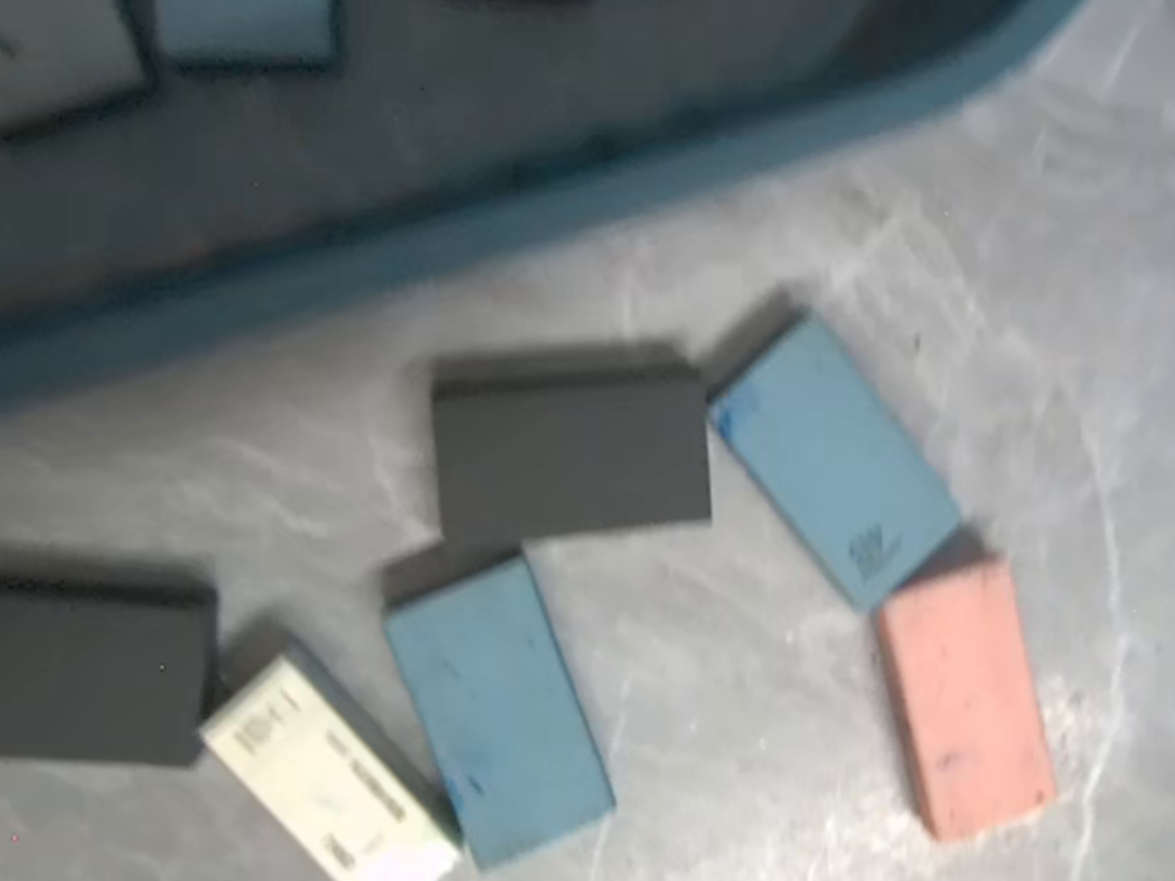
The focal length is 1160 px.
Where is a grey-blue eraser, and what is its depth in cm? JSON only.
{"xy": [809, 427], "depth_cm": 19.7}
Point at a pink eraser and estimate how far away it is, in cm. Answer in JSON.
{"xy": [959, 664], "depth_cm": 20.7}
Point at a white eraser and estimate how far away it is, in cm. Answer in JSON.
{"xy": [279, 736], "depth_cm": 18.2}
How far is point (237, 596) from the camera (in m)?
0.190
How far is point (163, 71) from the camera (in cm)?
17.8
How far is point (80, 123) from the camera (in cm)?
17.7
